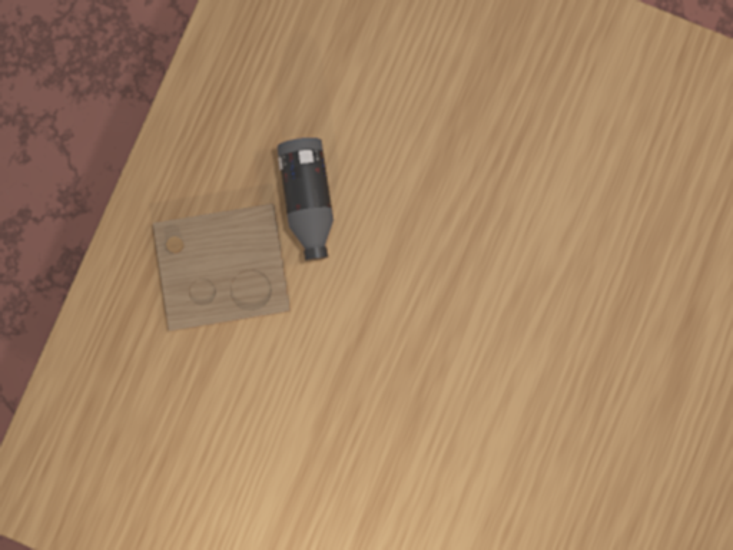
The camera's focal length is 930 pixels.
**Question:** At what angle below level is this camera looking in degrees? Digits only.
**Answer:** 86

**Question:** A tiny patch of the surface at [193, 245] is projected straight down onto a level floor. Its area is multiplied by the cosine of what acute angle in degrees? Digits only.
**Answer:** 0

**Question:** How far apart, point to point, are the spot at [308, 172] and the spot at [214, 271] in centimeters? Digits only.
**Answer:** 17.3

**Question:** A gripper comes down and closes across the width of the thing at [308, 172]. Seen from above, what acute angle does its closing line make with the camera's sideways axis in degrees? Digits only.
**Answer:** 7

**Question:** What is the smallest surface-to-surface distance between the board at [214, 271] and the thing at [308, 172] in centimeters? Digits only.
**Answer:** 1.9

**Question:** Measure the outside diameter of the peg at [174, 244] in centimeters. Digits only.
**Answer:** 2.0

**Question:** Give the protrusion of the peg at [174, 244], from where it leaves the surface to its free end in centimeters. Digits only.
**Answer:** 0.9

